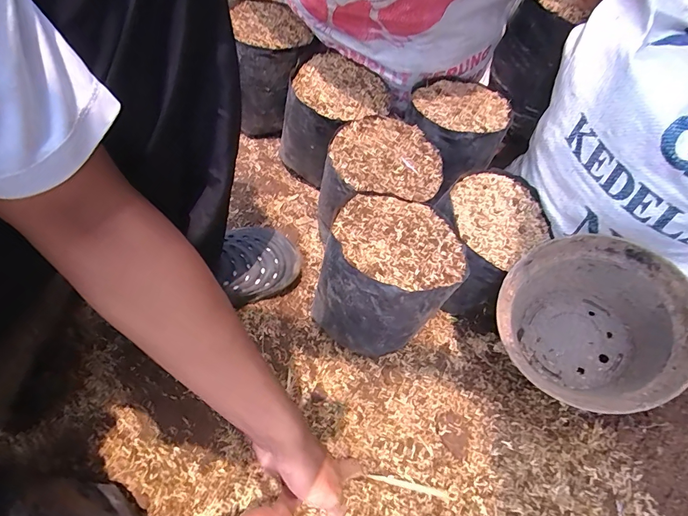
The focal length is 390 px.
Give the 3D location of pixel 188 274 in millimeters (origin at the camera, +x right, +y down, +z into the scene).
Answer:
(-123, 13, 309)

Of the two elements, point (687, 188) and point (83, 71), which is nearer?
point (83, 71)

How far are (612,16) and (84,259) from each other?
633 millimetres

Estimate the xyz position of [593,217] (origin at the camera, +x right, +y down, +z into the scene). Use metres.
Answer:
(0.308, -0.051, 0.483)

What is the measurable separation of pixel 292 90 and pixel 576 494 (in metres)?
0.616

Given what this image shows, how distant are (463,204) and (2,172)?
0.449m

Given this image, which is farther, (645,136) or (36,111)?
(645,136)

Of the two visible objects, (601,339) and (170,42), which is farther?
(601,339)

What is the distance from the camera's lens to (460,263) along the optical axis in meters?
0.453

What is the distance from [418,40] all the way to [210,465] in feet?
2.122

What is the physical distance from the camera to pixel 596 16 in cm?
51.9

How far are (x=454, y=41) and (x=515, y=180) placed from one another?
0.242 m

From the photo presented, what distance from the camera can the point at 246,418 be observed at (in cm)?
34.8

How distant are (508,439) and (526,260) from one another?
20.8 centimetres

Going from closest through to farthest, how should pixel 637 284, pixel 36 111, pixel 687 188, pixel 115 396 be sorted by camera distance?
pixel 36 111 → pixel 687 188 → pixel 637 284 → pixel 115 396

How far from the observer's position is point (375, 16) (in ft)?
1.740

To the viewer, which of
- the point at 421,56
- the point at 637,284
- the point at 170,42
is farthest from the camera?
the point at 421,56

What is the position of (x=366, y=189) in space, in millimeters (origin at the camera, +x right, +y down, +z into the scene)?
(29, -88, 504)

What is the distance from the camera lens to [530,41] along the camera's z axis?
68.9 cm

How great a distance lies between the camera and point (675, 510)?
0.426 m

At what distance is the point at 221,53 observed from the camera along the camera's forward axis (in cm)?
28.5

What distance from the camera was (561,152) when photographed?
0.500 metres

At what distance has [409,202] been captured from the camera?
0.495m
